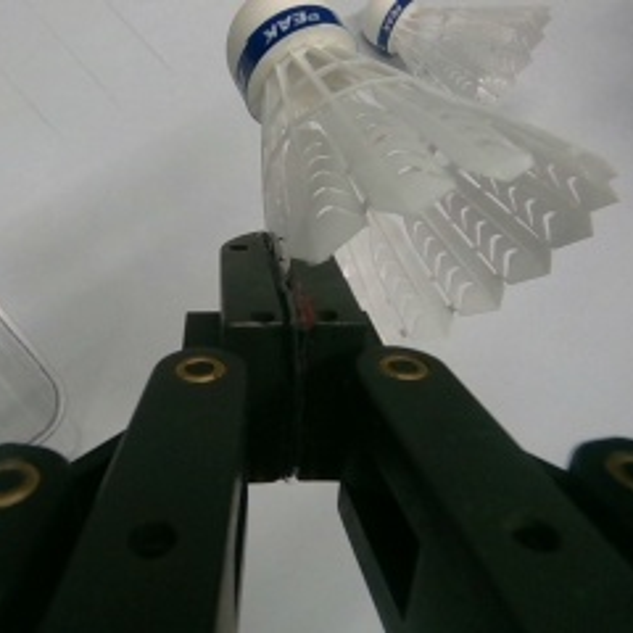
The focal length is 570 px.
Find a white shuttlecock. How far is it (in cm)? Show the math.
Position in the image: (462, 46)
Endpoints: (379, 47), (529, 55)
Span in pixels = sqrt((529 - 379)^2 + (55 - 47)^2) = 150 px
True span: about 6.8 cm
Depth = focal length * true span / span in pixels = 570 * 6.8 / 150 = 25.8 cm
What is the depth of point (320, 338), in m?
0.087
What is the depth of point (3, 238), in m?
0.220
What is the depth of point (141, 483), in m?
0.059
